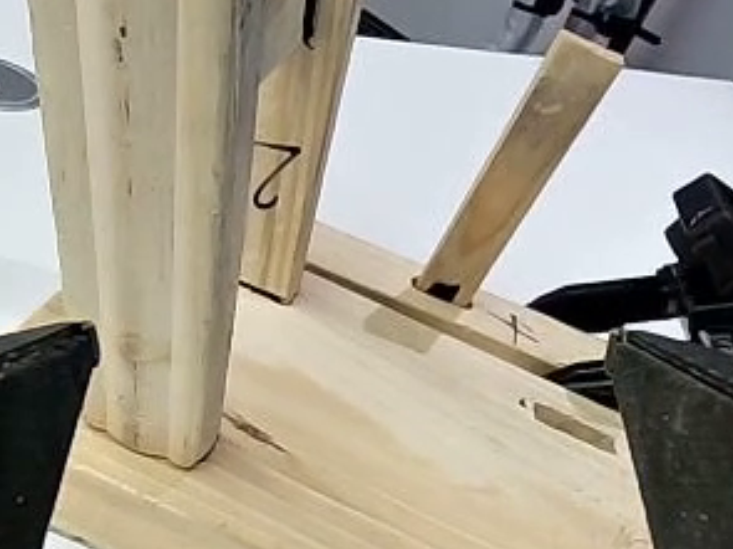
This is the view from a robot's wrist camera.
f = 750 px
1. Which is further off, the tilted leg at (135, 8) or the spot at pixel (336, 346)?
the spot at pixel (336, 346)
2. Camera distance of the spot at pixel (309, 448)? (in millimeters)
228 mm
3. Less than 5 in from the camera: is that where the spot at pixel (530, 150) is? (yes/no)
no
